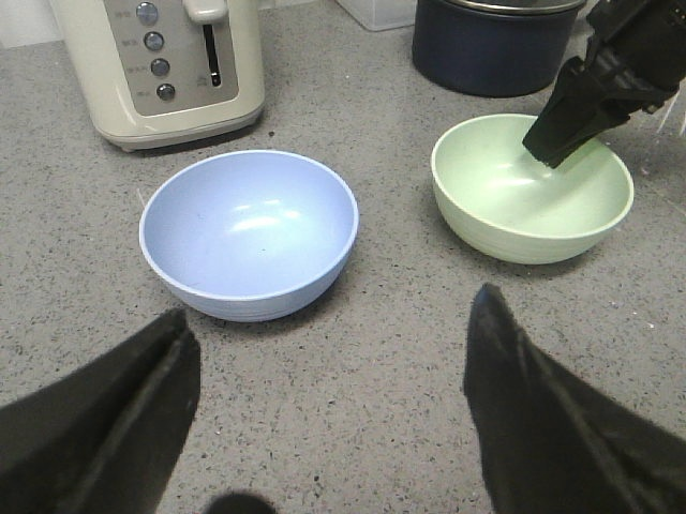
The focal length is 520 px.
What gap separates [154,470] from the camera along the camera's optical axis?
9.1cm

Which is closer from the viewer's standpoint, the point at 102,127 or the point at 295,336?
the point at 295,336

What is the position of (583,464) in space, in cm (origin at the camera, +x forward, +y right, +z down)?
(7.3, 3.3, 3.2)

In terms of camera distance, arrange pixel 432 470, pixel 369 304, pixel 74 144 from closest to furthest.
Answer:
pixel 432 470 < pixel 369 304 < pixel 74 144

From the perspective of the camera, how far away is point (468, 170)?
0.412m

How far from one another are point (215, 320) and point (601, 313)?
25.2cm

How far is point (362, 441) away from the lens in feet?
0.934

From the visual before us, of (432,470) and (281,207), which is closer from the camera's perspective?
(432,470)

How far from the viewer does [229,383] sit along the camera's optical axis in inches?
12.12

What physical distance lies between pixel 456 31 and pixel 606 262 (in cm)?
25.9

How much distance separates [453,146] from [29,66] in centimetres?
46.3

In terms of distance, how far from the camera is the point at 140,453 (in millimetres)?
85

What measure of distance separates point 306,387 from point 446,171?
0.621 feet

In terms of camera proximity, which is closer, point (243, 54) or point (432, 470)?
point (432, 470)

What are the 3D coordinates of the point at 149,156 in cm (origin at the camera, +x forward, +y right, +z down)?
(45.7, -16.8, -6.6)

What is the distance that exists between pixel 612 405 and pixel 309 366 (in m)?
0.252

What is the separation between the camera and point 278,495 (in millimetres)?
265

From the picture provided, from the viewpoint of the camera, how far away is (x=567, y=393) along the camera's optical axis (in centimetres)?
8.0

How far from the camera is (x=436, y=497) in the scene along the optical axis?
0.266 meters

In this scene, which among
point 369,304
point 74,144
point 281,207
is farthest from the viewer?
point 74,144

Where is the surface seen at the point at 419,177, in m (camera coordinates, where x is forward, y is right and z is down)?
(0.444, 0.064, -0.047)

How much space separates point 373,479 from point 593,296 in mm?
194

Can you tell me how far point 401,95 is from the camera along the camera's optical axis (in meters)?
0.534
